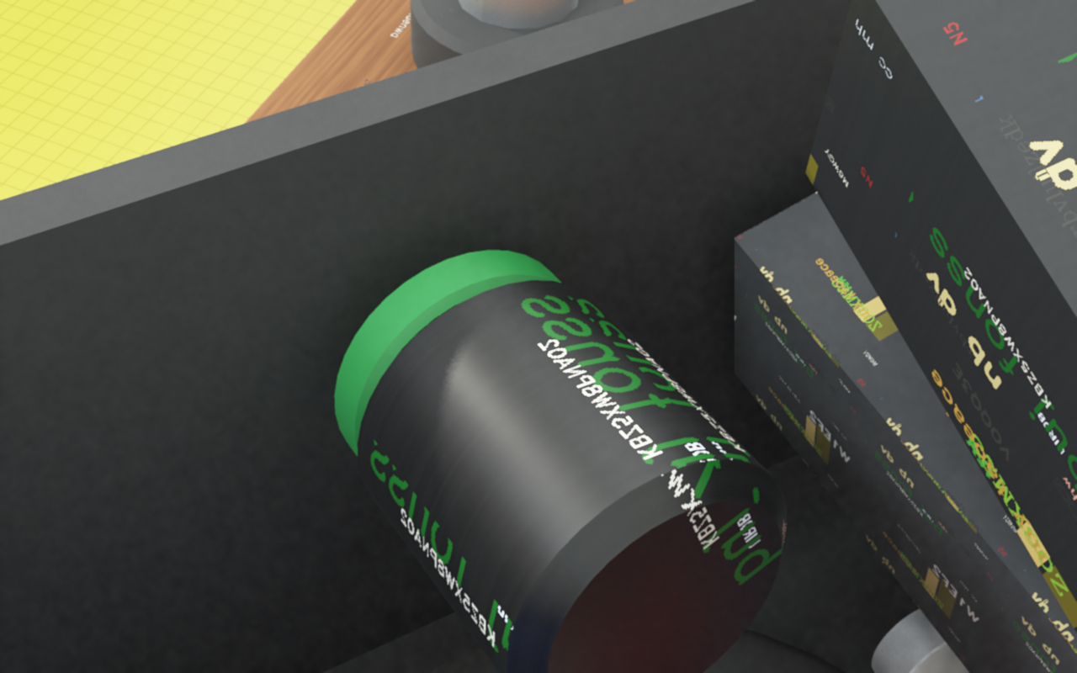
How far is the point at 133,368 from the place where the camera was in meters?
0.36

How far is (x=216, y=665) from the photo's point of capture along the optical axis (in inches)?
18.41

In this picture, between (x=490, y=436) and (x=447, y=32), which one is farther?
(x=447, y=32)

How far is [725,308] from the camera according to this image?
47.8 cm

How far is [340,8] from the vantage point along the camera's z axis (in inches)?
88.12

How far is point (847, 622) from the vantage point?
0.52 meters

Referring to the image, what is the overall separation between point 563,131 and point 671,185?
0.159 feet

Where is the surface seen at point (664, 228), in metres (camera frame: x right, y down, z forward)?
(0.035, -0.030, 0.434)

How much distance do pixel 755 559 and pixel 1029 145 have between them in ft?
0.34

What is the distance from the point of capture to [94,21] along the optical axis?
219.5 cm

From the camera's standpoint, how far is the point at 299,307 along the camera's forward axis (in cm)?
38.0

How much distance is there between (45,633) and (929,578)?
234mm

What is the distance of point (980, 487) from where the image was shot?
372mm

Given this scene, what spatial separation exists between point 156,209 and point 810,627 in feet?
0.93

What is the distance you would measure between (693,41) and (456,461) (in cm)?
12.9

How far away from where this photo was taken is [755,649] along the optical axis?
49.2 centimetres

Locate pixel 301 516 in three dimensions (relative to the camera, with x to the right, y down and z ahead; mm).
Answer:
(-66, 50, 438)

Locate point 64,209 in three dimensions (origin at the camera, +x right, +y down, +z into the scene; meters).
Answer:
(-0.100, -0.027, 0.329)

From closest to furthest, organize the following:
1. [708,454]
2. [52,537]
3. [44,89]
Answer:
[708,454], [52,537], [44,89]

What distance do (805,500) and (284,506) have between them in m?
0.21

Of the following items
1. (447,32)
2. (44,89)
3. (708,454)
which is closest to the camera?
(708,454)

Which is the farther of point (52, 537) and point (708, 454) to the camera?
point (52, 537)
